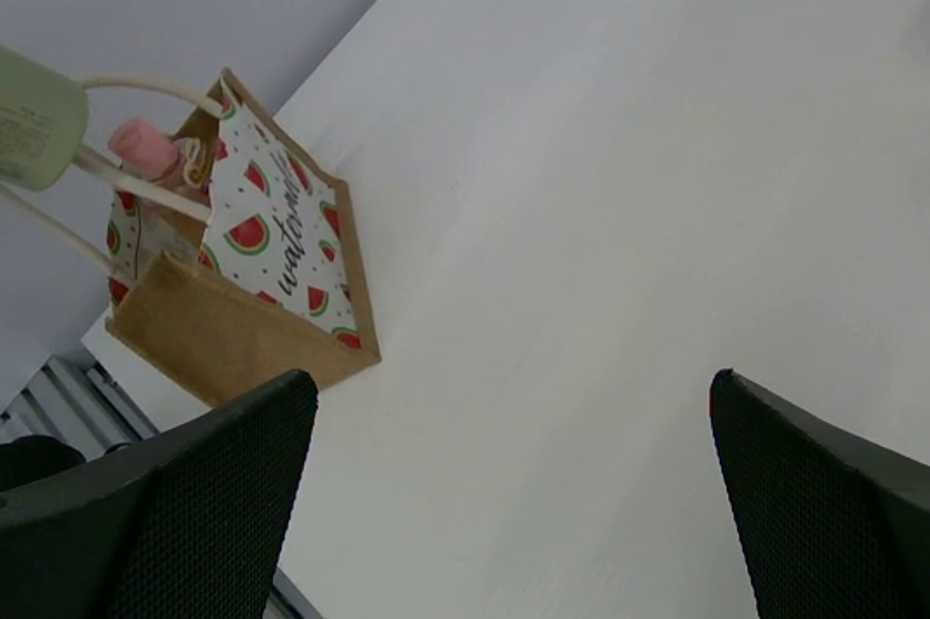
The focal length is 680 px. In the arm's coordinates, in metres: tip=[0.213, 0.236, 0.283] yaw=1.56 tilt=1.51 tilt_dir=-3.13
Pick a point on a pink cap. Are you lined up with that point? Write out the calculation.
Pink cap: pixel (138, 141)
Where the gripper would land if lowered straight down: (731, 607)
Gap right in the image ≈ -0.301 m
Gap up in the image ≈ 0.275 m
Image right, in the arm's axes = (cos(yaw), sin(yaw)) = (cos(1.56), sin(1.56)) = (0.011, 1.000)
Image up, in the arm's axes = (-sin(yaw), cos(yaw)) = (-1.000, 0.011)
Move = gap right × image right + gap up × image up = -0.301 × (0.011, 1.000) + 0.275 × (-1.000, 0.011) = (-0.278, -0.298) m
New position = tip + move = (0.213, 0.236) + (-0.278, -0.298) = (-0.065, -0.062) m
Length of the move = √((-0.278)² + (-0.298)²) = 0.408 m
Lined up (within 0.02 m)? 0.408 ≥ 0.02, so no
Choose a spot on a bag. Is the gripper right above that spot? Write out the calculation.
Bag: pixel (235, 292)
Where the gripper would land if lowered straight down: (731, 607)
Gap right in the image ≈ -0.257 m
Gap up in the image ≈ 0.186 m
Image right, in the arm's axes = (cos(yaw), sin(yaw)) = (cos(1.56), sin(1.56)) = (0.011, 1.000)
Image up, in the arm's axes = (-sin(yaw), cos(yaw)) = (-1.000, 0.011)
Move = gap right × image right + gap up × image up = -0.257 × (0.011, 1.000) + 0.186 × (-1.000, 0.011) = (-0.189, -0.255) m
New position = tip + move = (0.213, 0.236) + (-0.189, -0.255) = (0.024, -0.019) m
Length of the move = √((-0.189)² + (-0.255)²) = 0.317 m
Lined up (within 0.02 m)? 0.317 ≥ 0.02, so no
